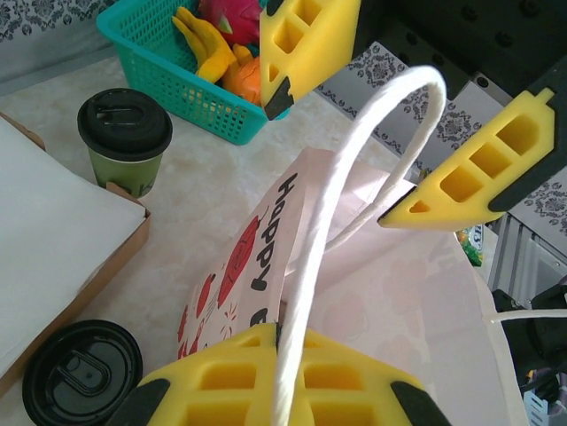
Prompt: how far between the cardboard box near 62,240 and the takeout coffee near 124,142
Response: It comes to 11.2 cm.

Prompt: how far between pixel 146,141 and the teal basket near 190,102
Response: It comes to 17.0 cm.

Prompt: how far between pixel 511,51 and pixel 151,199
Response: It comes to 39.8 cm.

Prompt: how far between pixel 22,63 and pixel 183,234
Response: It comes to 33.7 cm.

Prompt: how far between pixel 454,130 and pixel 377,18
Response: It comes to 59.2 cm.

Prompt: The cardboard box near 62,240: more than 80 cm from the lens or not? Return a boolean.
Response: False

